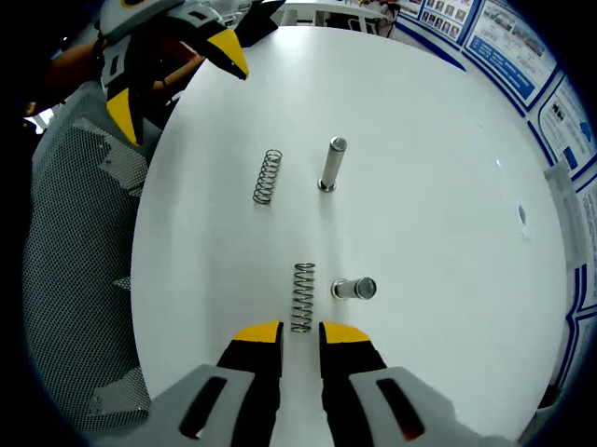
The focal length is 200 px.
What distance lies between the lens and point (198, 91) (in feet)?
0.735

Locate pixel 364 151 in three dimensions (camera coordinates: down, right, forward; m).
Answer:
(-0.082, 0.065, 0.187)

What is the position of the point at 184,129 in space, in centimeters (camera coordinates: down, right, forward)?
(-12.8, -15.0, 19.5)

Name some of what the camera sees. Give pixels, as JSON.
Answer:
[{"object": "grey mesh chair", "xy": [75, 233]}]

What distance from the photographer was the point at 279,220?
0.161 metres

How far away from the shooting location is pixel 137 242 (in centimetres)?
15.0

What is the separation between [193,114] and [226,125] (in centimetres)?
7.0

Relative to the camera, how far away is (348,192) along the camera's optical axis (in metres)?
0.171

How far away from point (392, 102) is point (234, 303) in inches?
12.49

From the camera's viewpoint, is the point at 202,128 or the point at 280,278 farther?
the point at 202,128

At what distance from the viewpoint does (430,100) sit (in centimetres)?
24.2

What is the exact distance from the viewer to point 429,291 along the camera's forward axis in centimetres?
14.5

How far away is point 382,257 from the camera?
6.05 inches

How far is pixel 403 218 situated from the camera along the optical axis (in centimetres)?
16.6

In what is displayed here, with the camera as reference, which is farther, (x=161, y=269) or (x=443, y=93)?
(x=443, y=93)

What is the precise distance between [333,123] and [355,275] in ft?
0.541

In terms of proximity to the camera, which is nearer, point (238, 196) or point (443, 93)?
point (238, 196)

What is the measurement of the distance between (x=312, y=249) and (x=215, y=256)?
8.0 cm
